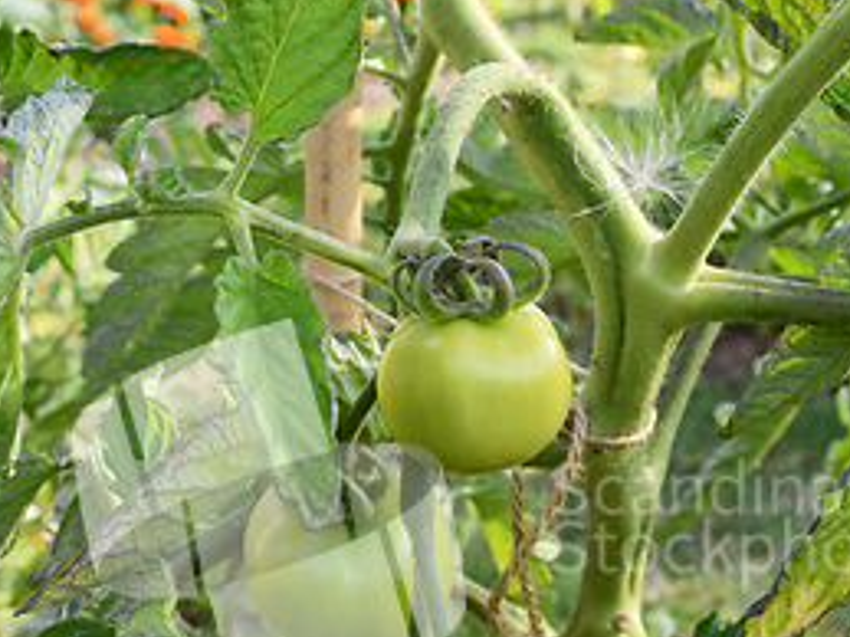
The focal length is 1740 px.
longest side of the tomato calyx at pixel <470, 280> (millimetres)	34
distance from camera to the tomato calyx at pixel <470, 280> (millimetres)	380
